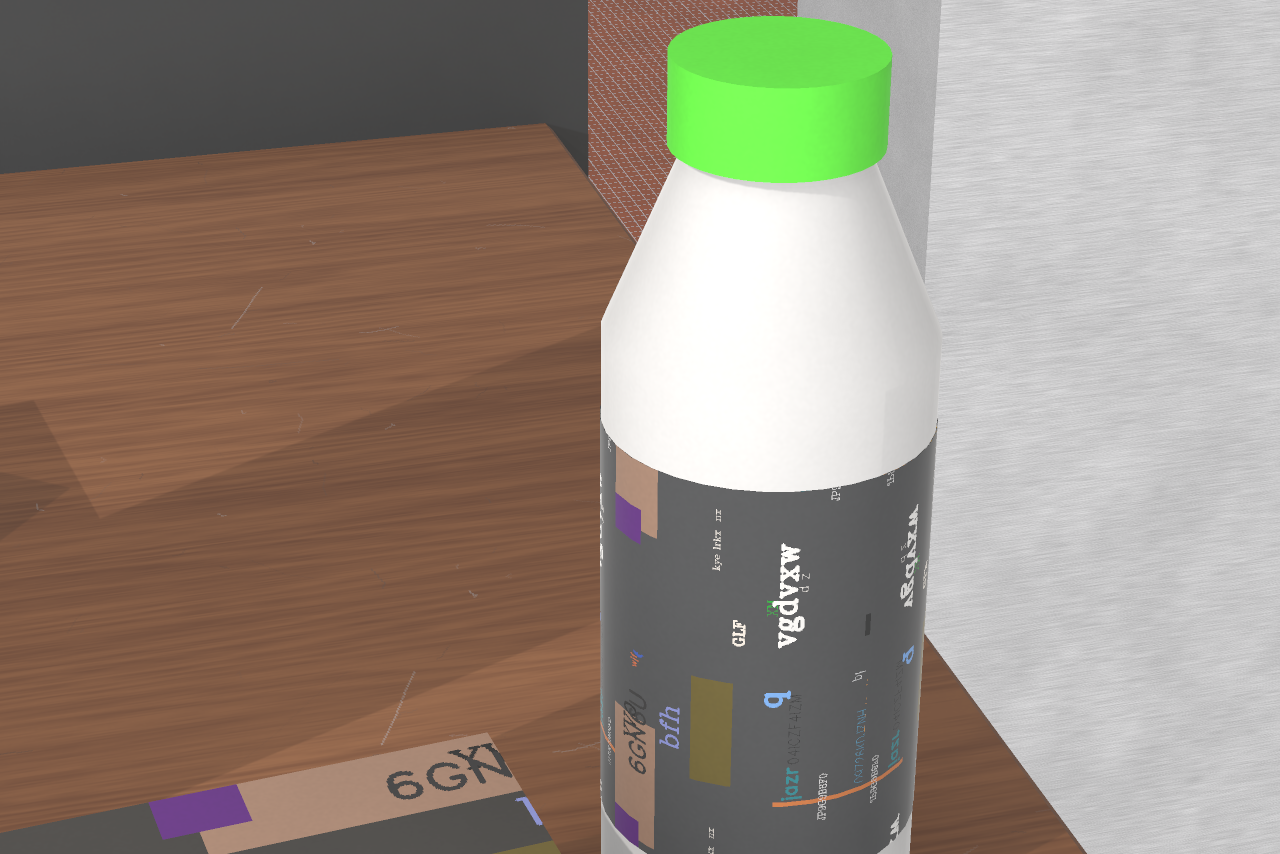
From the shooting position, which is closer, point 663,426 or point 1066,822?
point 663,426

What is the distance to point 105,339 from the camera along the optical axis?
1.920 feet

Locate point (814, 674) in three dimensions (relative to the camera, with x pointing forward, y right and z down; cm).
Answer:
(36.9, 2.4, 3.5)

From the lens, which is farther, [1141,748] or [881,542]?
[1141,748]

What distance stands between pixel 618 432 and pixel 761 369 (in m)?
0.027

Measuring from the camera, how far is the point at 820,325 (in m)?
0.349

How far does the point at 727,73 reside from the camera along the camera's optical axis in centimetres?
34.4

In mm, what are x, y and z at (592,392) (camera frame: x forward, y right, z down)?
(563, -10, -7)

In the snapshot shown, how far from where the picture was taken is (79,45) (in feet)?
2.184

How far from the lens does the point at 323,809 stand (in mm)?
369

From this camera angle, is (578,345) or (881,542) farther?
(578,345)

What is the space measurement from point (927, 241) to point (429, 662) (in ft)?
3.037

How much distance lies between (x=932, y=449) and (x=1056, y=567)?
1.127 metres

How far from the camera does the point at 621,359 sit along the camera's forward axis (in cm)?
36.0

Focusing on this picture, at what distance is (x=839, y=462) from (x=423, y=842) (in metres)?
0.078

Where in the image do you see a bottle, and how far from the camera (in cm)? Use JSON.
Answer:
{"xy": [767, 464], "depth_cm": 35.3}

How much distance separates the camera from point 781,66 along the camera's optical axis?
34.6 cm

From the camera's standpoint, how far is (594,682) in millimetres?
460
